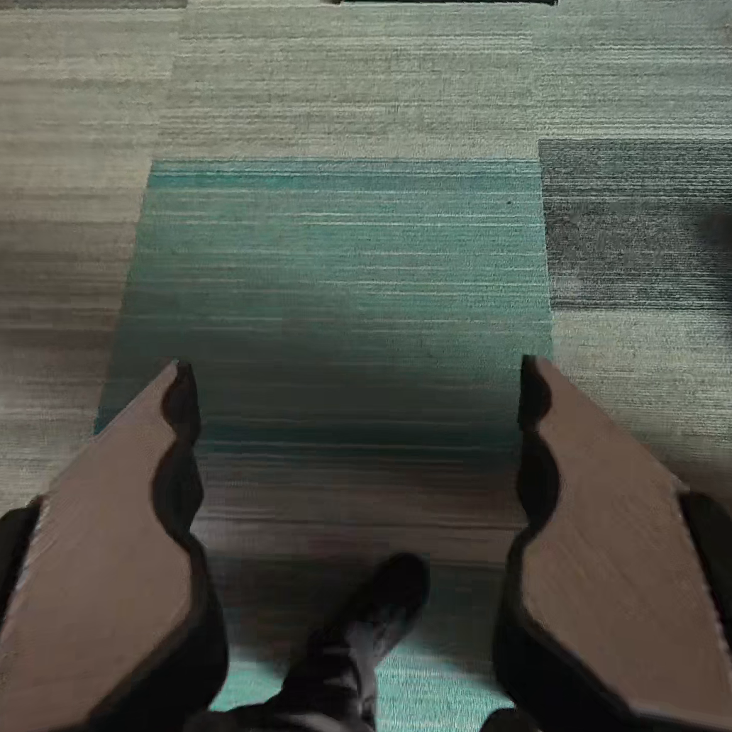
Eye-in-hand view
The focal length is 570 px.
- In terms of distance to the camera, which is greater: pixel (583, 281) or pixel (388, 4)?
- Pixel (388, 4).
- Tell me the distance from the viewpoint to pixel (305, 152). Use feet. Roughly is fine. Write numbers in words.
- Five feet.
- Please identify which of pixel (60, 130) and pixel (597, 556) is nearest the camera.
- Pixel (597, 556).
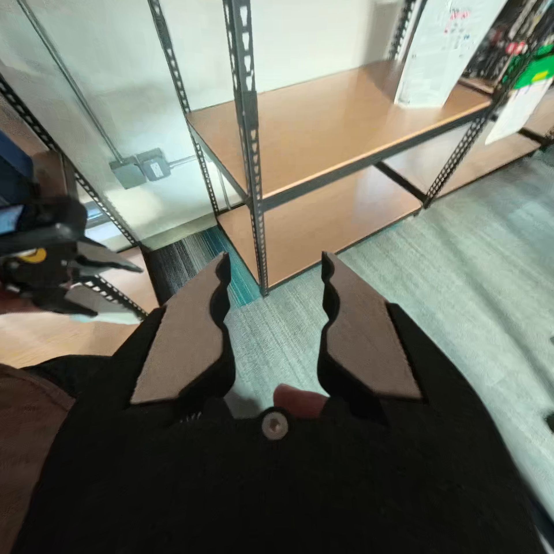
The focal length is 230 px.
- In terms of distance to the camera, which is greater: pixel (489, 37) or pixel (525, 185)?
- Pixel (525, 185).
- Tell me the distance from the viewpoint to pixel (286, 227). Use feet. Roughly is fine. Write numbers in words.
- Five feet.
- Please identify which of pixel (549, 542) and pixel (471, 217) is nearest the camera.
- Pixel (549, 542).
